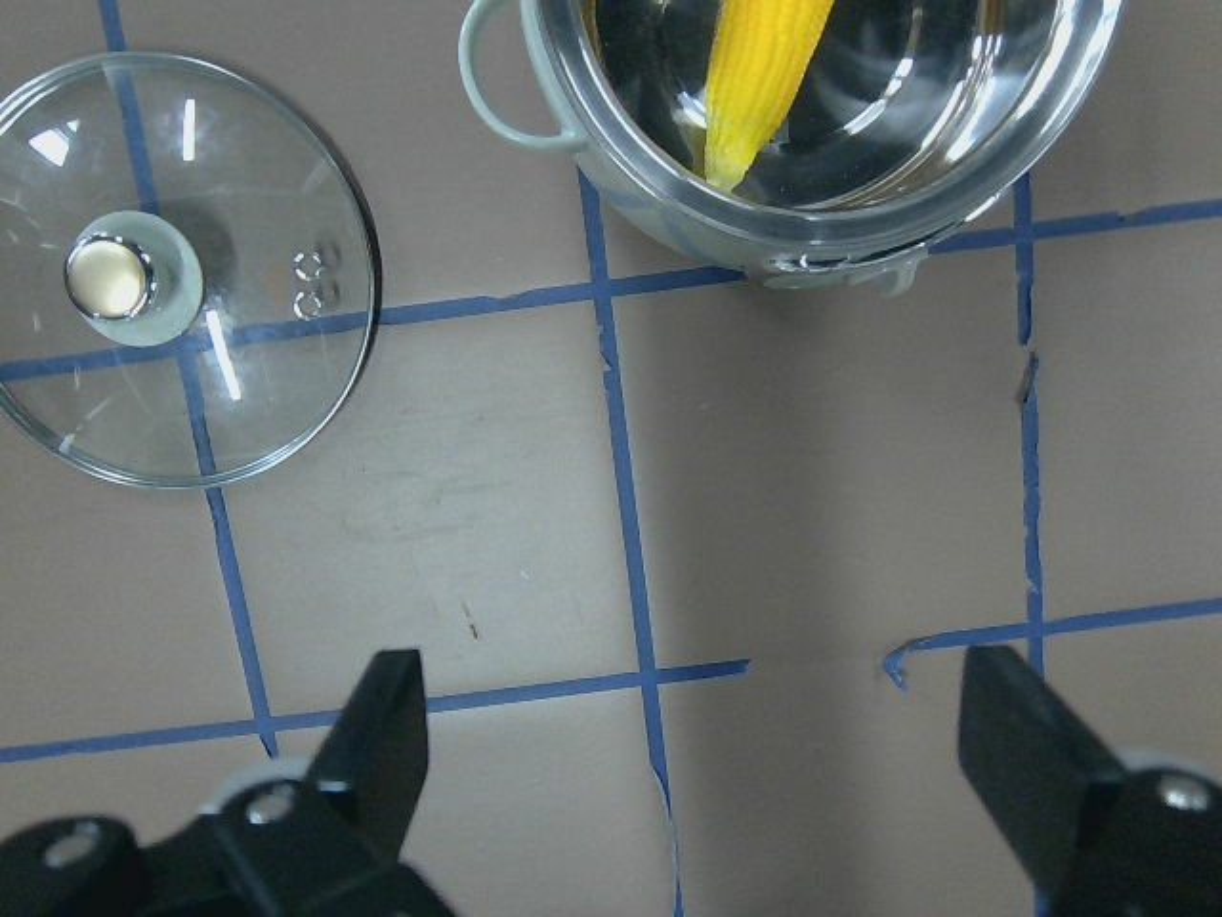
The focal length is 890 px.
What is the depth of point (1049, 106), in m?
0.37
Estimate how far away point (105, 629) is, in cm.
54.1
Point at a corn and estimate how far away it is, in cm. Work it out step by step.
Position in the image: (766, 39)
Opposite edges: (709, 71), (791, 101)
Size in pixels = √((791 − 709)² + (101 − 71)²) = 87 px
Actual size ≈ 4.1 cm
Distance = focal length × actual size / size in pixels = 890 × 4.1 / 87 = 41.9 cm
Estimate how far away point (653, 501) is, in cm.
53.3
